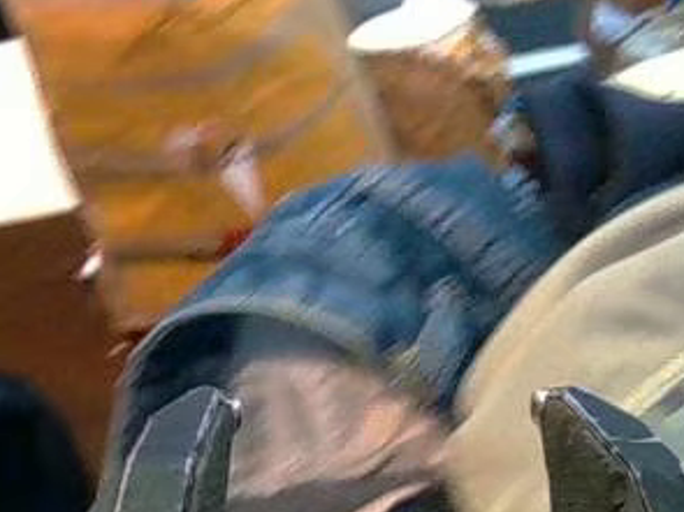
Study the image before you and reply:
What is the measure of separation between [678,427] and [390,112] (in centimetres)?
48.1

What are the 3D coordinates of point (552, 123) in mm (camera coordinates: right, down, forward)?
(71, -44, 325)

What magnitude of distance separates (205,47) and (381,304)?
23.9cm

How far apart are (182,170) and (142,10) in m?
0.093

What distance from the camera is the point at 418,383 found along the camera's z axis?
0.890 ft

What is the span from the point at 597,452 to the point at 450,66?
58.2 centimetres

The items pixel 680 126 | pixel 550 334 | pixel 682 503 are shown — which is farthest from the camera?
pixel 680 126

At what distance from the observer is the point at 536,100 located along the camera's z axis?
0.336 meters

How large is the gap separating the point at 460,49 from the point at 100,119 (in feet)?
0.871

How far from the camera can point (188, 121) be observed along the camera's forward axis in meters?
0.501

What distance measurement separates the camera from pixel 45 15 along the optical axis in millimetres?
477

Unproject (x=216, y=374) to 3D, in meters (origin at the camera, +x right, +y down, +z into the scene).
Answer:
(-0.045, 0.043, 0.344)

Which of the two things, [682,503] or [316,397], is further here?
[316,397]

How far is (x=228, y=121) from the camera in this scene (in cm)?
50.4

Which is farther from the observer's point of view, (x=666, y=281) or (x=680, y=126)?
(x=680, y=126)

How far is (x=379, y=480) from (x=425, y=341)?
0.244 ft

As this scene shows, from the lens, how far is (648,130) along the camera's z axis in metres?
0.318

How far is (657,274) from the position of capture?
0.244 meters

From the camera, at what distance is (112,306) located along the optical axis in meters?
0.612

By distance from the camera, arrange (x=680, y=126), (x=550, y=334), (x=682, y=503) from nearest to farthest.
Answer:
(x=682, y=503) < (x=550, y=334) < (x=680, y=126)

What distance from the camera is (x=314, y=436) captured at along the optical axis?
1.133 feet

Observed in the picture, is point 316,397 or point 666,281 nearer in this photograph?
point 666,281

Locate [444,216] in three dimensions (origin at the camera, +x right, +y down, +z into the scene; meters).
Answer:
(0.032, -0.012, 0.303)
